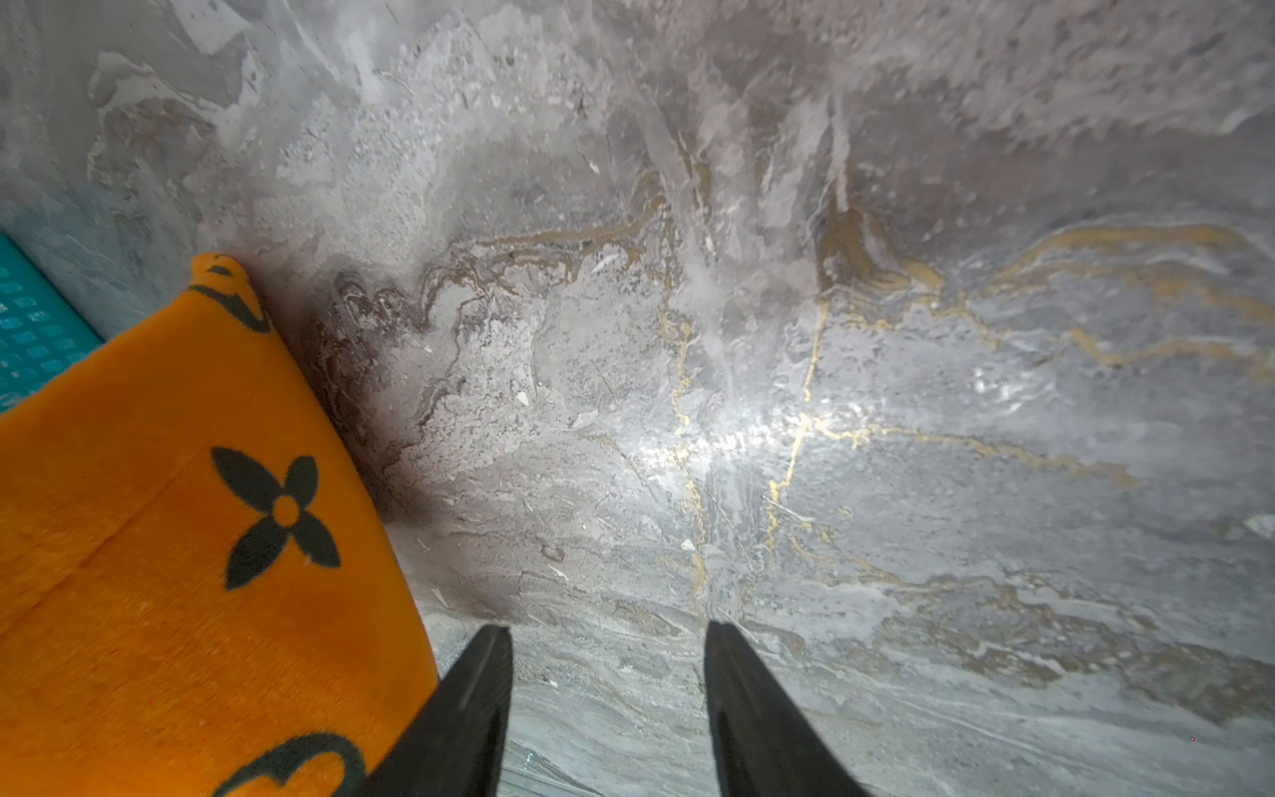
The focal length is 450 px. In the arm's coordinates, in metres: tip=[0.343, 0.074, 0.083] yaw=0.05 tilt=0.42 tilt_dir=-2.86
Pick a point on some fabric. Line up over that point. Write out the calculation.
Fabric: at (219, 659)
Where the gripper would land: (707, 443)
Gap right in the picture ≈ -0.149 m
Gap up in the picture ≈ -0.071 m
Picture right, in the arm's axes = (cos(yaw), sin(yaw)) = (cos(0.05), sin(0.05)) = (0.999, 0.050)
Picture up, in the arm's axes = (-sin(yaw), cos(yaw)) = (-0.050, 0.999)
Move = gap right · picture right + gap up · picture up = -0.149 · (0.999, 0.050) + (-0.071) · (-0.050, 0.999) = (-0.145, -0.078) m
Target = tip + move = (0.343, 0.074) + (-0.145, -0.078) = (0.198, -0.004) m
Length of the move = √((-0.145)² + (-0.078)²) = 0.165 m
Lined up to begin with (within 0.02 m)? 0.165 ≥ 0.02, so no
